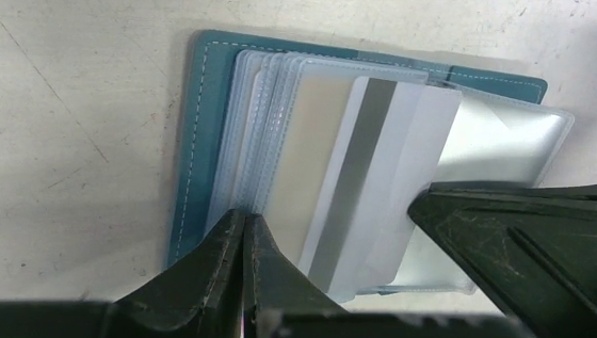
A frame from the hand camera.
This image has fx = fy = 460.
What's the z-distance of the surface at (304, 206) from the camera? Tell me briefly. 0.168 m from the camera.
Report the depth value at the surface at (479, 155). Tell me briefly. About 0.211 m from the camera.
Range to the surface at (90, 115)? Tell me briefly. Around 0.123 m.
